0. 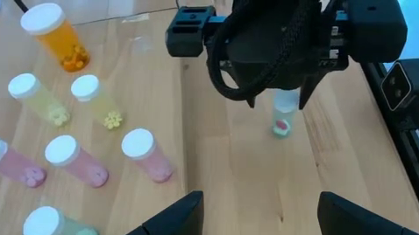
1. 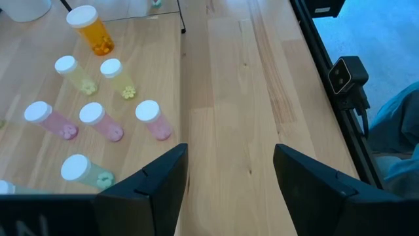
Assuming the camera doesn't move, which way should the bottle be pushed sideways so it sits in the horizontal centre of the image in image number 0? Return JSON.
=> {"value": "right"}
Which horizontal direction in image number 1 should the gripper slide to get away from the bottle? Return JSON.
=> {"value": "right"}
